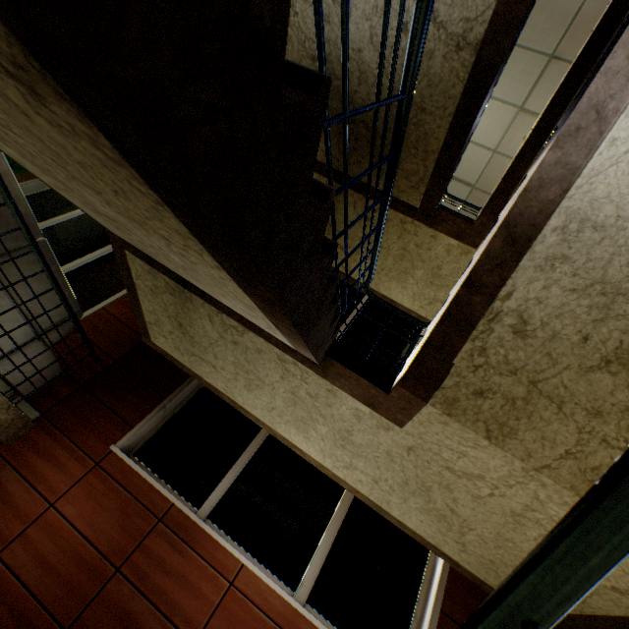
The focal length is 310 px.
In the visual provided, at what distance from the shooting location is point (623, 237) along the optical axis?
72.1 inches

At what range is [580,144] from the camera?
1.84 metres

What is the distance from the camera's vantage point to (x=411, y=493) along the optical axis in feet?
10.5

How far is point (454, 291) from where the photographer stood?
2258mm

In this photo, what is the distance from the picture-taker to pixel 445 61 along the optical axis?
296 cm

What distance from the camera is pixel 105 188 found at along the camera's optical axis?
1.02 m

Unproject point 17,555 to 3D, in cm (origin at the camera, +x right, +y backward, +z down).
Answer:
(-286, -303, 232)

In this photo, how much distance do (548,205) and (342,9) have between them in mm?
1838

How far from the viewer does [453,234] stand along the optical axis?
16.3ft

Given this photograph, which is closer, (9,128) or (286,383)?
(9,128)

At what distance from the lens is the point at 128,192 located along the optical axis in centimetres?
85

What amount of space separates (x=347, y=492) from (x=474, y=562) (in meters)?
1.51

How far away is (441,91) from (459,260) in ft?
8.58

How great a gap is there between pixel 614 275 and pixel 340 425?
239cm

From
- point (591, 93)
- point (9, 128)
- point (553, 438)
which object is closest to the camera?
point (9, 128)

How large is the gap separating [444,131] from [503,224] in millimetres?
2187

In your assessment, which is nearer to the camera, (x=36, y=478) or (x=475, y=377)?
(x=475, y=377)

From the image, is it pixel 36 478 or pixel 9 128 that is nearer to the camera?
pixel 9 128

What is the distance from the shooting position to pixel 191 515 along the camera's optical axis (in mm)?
3420

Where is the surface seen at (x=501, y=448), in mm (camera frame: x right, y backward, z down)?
(1296, -2178, 929)

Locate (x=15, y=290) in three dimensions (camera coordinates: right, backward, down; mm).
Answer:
(-2899, -3047, -233)

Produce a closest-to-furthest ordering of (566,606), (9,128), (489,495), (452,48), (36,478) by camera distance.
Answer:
(566,606) < (9,128) < (489,495) < (452,48) < (36,478)

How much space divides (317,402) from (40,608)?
3087 mm
